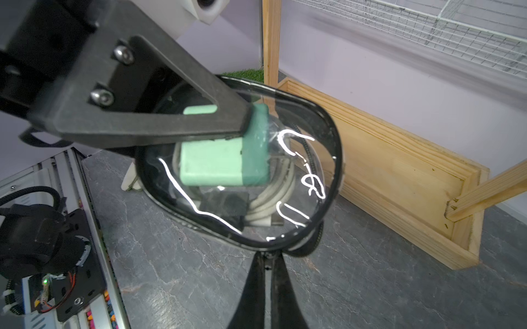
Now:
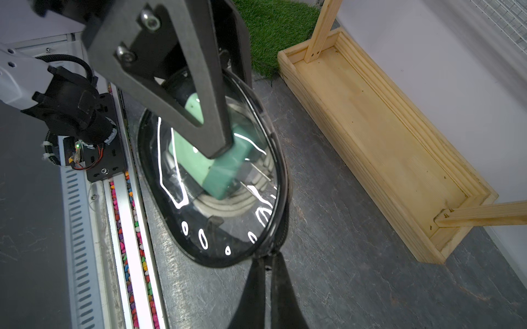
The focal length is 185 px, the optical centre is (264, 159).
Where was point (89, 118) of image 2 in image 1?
[51, 248]
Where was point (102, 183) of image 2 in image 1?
[77, 317]
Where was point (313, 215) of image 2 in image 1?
[323, 260]
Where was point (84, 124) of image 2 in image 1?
[45, 257]
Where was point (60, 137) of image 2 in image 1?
[24, 279]
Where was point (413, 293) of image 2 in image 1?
[468, 312]
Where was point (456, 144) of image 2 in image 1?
[427, 136]
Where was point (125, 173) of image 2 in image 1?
[104, 294]
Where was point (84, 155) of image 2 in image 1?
[54, 290]
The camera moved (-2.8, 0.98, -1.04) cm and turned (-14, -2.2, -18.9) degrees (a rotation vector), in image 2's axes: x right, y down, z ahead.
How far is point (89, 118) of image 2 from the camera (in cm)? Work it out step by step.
Match in image 1: (51, 248)
Lens distortion: small, but non-square pixels can throw off triangulation
Estimated depth ≈ 32.1 cm
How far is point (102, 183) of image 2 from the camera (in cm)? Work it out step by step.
Match in image 1: (77, 317)
Lens distortion: small, but non-square pixels can throw off triangulation
Estimated depth ≈ 38.1 cm
